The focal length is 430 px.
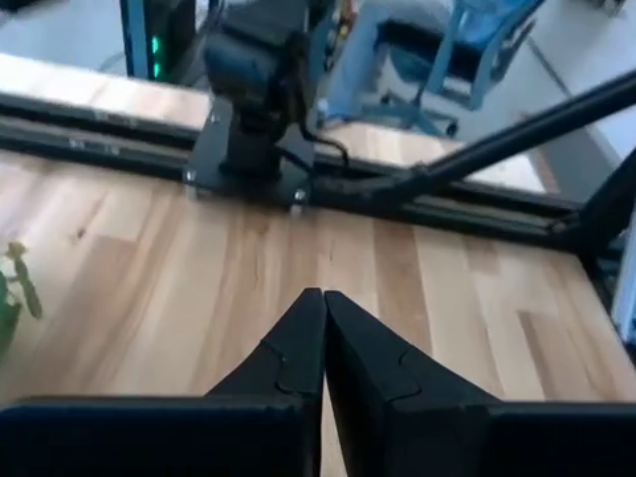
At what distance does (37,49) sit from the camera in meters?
2.150

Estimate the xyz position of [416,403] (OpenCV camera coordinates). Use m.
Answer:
(0.013, 0.022, 0.057)

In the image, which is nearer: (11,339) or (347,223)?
(11,339)

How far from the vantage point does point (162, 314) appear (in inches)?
12.93

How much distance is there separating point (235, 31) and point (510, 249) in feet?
1.162

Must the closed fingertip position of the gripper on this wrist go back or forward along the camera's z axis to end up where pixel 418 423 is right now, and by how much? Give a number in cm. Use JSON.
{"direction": "back", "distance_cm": 5.9}

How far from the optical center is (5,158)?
0.409 m

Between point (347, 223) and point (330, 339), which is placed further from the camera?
point (347, 223)

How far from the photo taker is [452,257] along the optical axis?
1.466 feet

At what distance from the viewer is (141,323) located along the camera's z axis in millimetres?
319

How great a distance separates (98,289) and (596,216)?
1.592 feet

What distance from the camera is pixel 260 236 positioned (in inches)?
16.15

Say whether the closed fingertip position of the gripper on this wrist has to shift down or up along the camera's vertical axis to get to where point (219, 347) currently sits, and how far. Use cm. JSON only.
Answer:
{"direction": "down", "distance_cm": 6.3}

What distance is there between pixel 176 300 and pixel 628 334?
1.337 ft

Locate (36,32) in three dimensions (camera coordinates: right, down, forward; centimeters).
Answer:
(-157.2, -115.2, 226.7)

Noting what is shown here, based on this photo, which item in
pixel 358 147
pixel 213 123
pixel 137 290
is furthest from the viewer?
pixel 358 147

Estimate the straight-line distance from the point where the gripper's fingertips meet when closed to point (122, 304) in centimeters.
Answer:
26.9

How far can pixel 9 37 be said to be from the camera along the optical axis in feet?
7.157

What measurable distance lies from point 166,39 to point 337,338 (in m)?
1.936

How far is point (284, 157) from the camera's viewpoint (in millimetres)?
434

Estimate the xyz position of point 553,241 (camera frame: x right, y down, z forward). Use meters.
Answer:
(0.255, 0.004, 0.487)

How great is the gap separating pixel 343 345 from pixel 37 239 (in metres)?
0.367

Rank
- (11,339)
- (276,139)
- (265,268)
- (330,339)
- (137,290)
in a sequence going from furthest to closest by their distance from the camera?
(276,139) > (265,268) > (137,290) > (11,339) > (330,339)

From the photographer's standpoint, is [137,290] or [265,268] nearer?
[137,290]

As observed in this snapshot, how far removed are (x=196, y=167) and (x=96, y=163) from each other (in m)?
0.108

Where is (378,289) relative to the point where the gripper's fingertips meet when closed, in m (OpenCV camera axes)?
(0.052, 0.026, 0.286)

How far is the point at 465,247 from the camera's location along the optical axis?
1.520ft
